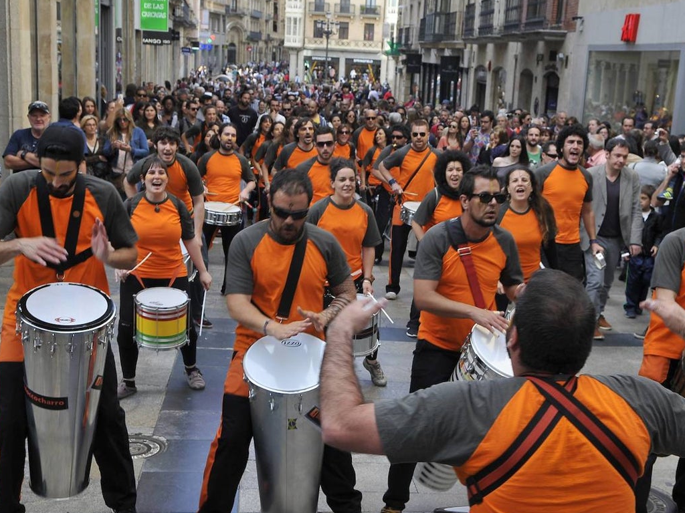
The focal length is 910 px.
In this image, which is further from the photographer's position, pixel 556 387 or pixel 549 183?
pixel 549 183

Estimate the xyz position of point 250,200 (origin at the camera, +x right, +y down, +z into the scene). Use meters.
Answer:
(-1.51, -0.93, 14.85)

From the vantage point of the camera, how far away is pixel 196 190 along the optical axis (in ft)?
26.7

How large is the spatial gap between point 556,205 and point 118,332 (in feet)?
13.3

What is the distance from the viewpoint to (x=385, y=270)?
1227 centimetres

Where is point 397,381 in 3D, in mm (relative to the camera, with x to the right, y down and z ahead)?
(468, 1058, 7684)

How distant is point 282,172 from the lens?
4.84 metres

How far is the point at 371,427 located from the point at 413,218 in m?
5.81

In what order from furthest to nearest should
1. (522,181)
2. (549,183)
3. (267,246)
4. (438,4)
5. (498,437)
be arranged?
1. (438,4)
2. (549,183)
3. (522,181)
4. (267,246)
5. (498,437)

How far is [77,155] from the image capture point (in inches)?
174

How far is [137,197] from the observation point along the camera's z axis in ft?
23.3

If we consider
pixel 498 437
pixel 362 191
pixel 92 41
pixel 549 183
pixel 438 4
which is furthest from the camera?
pixel 438 4

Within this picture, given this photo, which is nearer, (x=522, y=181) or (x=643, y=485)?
(x=643, y=485)

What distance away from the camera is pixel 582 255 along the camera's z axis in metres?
8.60

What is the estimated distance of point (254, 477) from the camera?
5.55m

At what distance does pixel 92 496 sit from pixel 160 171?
2.79m

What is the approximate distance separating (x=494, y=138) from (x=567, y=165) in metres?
5.94

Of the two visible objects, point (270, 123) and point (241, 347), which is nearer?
point (241, 347)

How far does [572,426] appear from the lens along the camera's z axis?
233cm

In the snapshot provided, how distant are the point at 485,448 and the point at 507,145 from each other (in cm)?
1076

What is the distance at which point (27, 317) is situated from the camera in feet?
13.4

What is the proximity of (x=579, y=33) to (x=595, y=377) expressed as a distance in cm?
2361

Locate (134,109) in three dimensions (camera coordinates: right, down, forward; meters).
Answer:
(-3.74, -2.63, 16.29)
